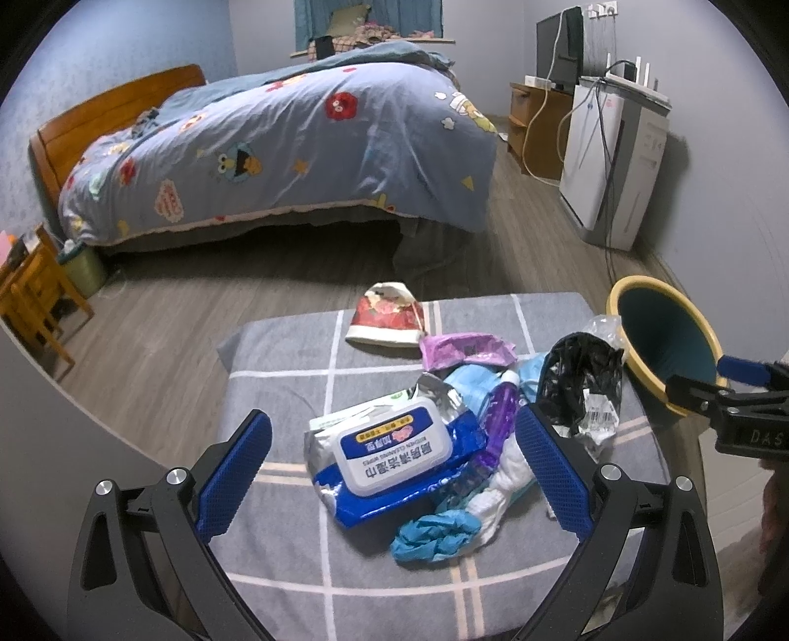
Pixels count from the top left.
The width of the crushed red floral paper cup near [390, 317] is 8.9 centimetres.
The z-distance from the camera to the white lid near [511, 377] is 31.6 centimetres.
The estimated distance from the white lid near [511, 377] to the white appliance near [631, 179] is 95.4 centimetres.
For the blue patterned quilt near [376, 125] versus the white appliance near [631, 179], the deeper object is the white appliance.
